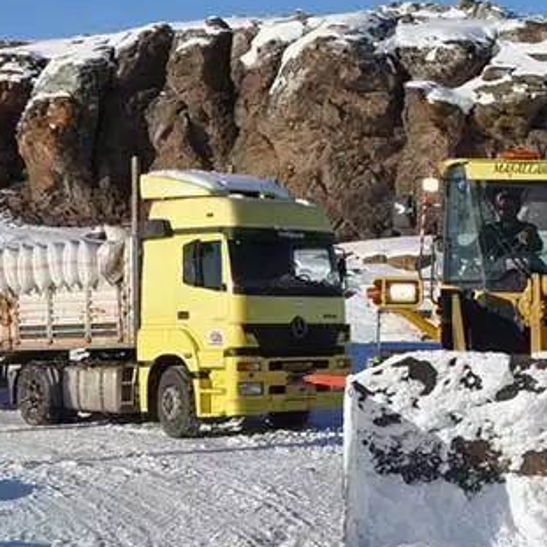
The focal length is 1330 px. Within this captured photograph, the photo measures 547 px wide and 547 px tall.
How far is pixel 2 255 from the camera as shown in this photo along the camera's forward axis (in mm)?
21125

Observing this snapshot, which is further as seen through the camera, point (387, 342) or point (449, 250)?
point (387, 342)

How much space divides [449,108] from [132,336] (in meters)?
34.3

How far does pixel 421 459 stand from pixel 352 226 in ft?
141

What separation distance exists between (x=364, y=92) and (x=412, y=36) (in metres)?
4.25

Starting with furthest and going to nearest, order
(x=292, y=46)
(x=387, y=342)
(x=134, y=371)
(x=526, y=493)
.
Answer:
(x=292, y=46) > (x=387, y=342) > (x=134, y=371) > (x=526, y=493)

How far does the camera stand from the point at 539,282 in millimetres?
11912

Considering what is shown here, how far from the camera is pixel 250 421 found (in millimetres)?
19541

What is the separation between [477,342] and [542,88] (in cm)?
3933

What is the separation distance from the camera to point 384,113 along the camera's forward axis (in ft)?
171

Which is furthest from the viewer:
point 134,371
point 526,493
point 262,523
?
point 134,371

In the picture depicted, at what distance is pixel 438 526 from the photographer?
8381mm

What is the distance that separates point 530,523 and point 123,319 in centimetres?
1123

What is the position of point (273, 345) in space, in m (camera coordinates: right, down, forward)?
(0.00, 0.93, 17.43)

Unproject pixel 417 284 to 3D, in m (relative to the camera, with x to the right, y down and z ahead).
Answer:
(1.42, 0.10, 13.14)

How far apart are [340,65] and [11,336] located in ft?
112

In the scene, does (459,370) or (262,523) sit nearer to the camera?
(459,370)

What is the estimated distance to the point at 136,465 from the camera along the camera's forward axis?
15.0 meters

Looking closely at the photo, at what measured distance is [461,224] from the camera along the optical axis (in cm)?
1394

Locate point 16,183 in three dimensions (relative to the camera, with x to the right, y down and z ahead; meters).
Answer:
(-11.07, -3.87, 57.35)

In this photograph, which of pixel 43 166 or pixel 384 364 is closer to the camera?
pixel 384 364

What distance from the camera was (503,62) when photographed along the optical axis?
52.6 metres

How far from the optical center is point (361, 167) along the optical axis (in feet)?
170
